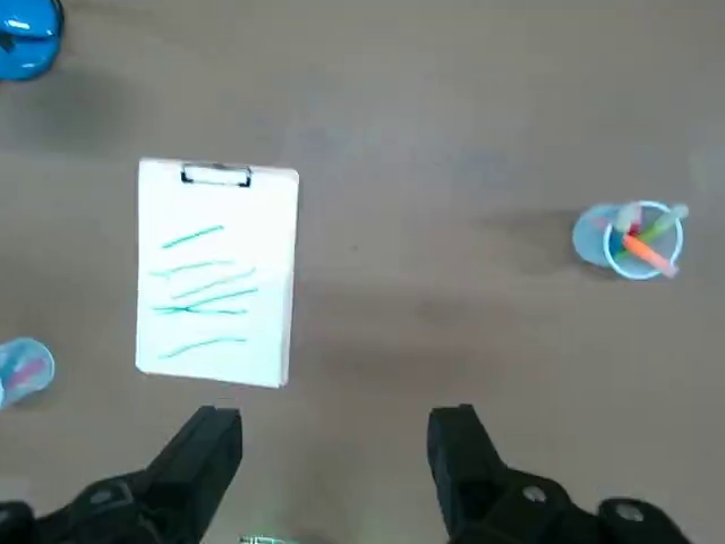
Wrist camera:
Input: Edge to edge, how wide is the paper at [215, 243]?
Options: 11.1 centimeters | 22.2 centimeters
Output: 22.2 centimeters
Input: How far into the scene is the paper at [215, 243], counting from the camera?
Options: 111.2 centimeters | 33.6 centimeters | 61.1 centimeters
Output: 61.1 centimeters
